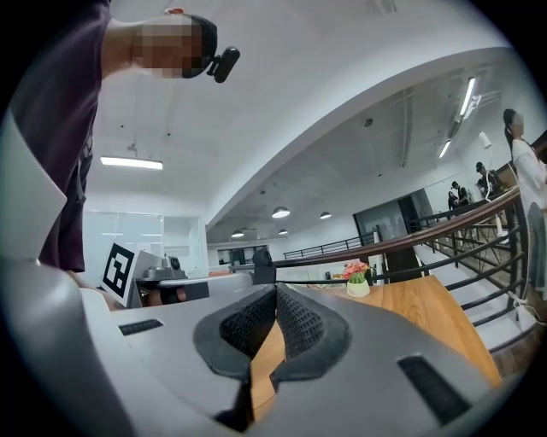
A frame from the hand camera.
greater camera distance (pixel (x=323, y=260), pixel (x=204, y=148)): Pixel (x=204, y=148).
farther object (pixel (x=354, y=176) | pixel (x=244, y=115)): Pixel (x=354, y=176).
pixel (x=233, y=156) distance from lens: 2.53 meters.
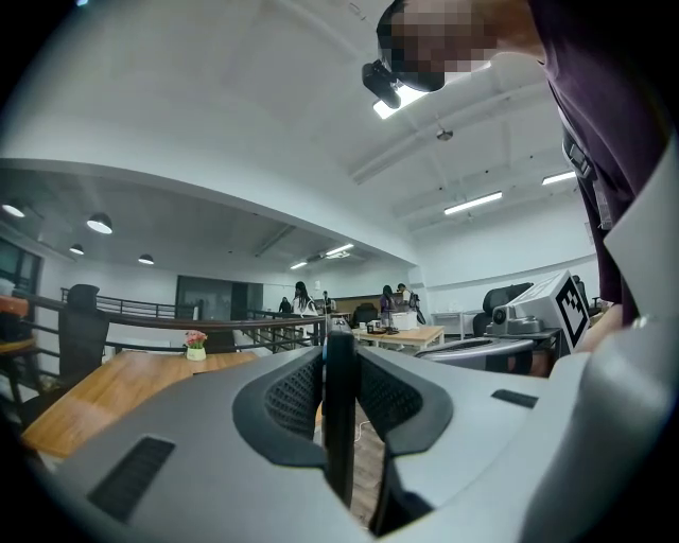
greater camera distance (pixel (x=412, y=138), pixel (x=467, y=187)): Pixel (x=467, y=187).
farther object (pixel (x=480, y=234) | pixel (x=405, y=134)): Pixel (x=480, y=234).
pixel (x=209, y=216) distance from lens: 3.64 meters.
